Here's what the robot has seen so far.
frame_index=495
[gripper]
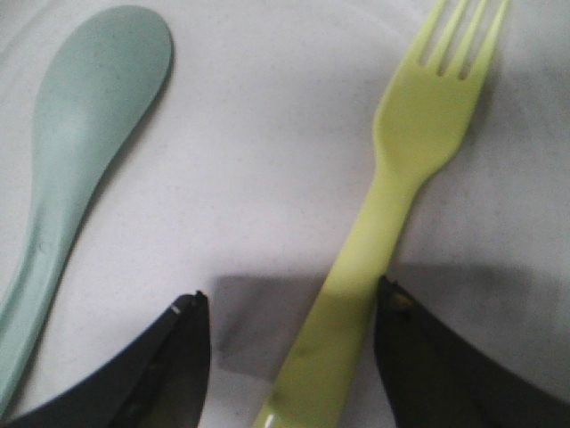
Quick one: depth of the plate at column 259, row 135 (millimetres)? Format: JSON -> {"answer_mm": 139}
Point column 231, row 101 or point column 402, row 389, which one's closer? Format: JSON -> {"answer": "point column 402, row 389"}
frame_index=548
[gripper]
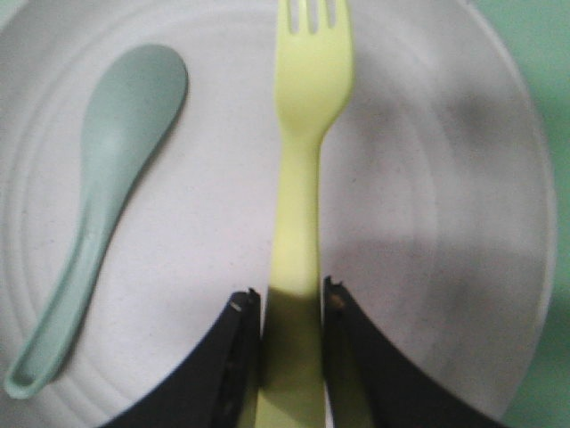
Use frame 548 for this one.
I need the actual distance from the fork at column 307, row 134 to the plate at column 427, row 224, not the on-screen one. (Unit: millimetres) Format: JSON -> {"answer_mm": 69}
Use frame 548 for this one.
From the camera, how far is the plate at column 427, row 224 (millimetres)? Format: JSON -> {"answer_mm": 167}
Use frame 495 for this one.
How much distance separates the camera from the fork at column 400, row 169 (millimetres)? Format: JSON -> {"answer_mm": 125}
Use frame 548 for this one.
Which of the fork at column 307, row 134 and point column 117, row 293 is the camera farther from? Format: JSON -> {"answer": "point column 117, row 293"}
